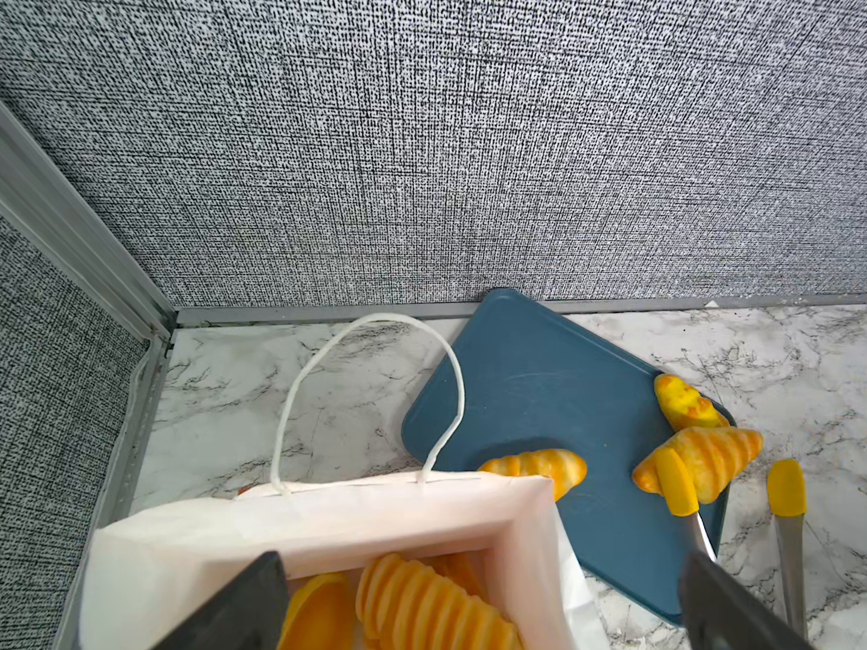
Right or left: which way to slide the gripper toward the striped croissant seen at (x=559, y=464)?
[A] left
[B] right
B
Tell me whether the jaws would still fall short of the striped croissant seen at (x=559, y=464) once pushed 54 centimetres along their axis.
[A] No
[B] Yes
A
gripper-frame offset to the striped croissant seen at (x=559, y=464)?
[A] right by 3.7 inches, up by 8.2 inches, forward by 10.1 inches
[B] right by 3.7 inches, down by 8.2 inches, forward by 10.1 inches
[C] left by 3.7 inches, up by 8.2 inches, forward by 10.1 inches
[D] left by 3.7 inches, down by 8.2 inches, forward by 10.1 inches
B
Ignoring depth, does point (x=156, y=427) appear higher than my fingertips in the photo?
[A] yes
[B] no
A
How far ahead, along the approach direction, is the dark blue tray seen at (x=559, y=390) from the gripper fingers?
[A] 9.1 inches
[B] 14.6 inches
B
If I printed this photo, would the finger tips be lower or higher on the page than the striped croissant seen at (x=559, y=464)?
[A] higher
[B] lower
B
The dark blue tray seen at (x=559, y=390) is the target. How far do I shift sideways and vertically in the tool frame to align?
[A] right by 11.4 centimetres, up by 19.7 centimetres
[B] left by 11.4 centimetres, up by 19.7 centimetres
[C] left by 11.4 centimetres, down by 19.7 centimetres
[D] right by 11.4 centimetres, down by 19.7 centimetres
D
